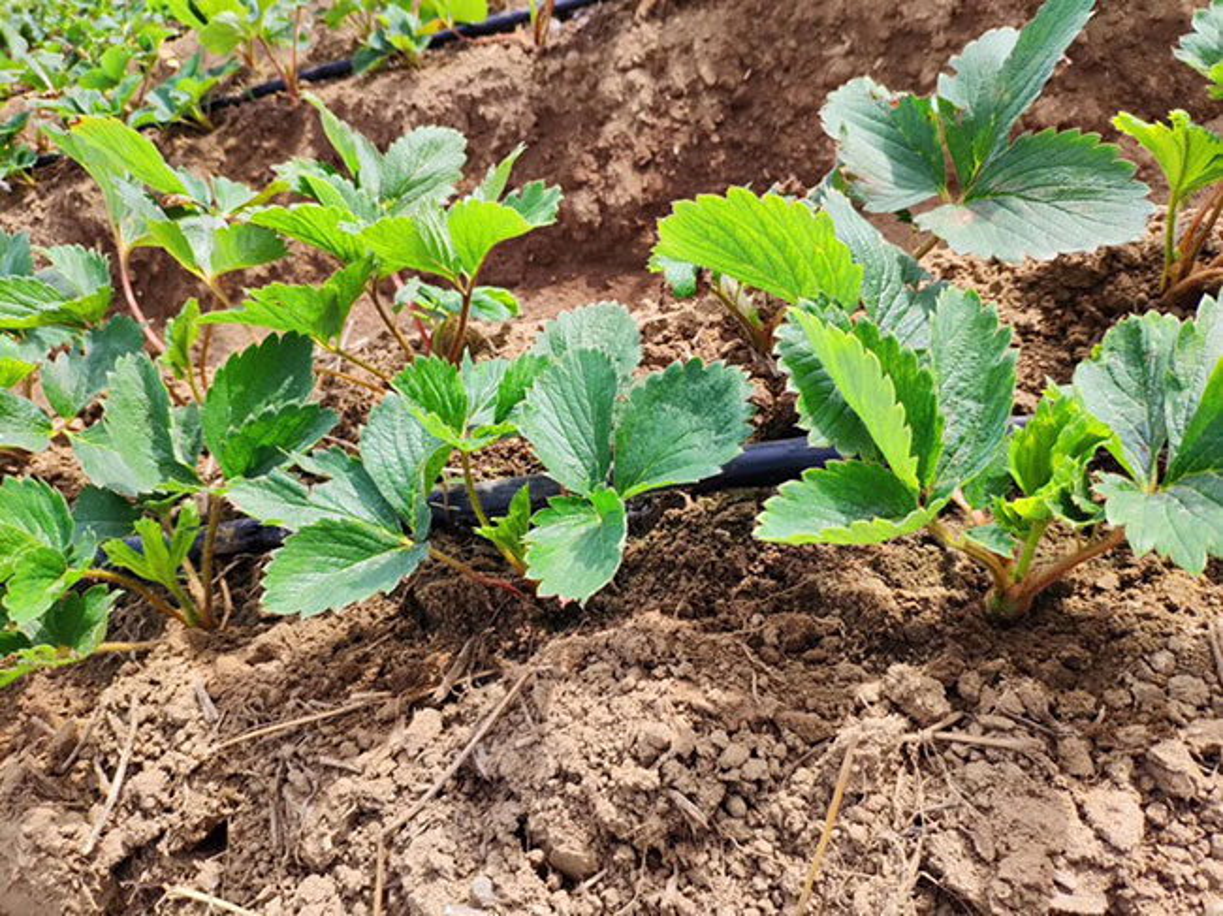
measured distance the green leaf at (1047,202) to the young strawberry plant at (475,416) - 29.2 cm
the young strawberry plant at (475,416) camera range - 53.3 cm
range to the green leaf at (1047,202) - 53.9 cm
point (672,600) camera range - 53.8 cm
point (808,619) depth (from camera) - 50.7 cm
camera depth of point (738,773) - 46.6 cm
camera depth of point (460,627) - 56.6 cm
